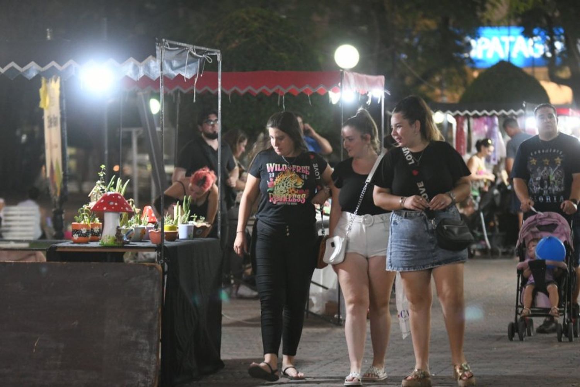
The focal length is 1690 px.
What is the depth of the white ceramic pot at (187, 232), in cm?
1337.1
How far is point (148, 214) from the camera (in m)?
13.754
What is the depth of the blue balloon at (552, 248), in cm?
1527.3
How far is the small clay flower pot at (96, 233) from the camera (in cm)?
1288.1
